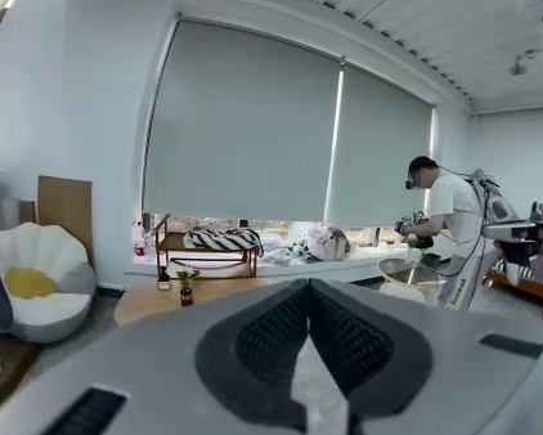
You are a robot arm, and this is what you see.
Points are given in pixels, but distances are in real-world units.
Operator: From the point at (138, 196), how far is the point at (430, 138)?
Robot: roughly 3.60 m
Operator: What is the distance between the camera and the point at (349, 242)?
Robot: roughly 1.91 m
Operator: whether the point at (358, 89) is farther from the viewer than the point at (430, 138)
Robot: no
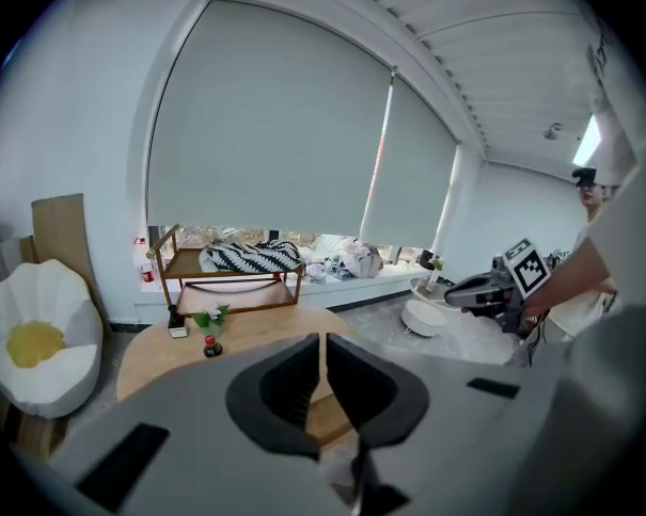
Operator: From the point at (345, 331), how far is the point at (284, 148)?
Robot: roughly 1.20 m
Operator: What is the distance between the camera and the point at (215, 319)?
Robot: roughly 0.53 m
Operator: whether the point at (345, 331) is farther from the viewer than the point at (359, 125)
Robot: no
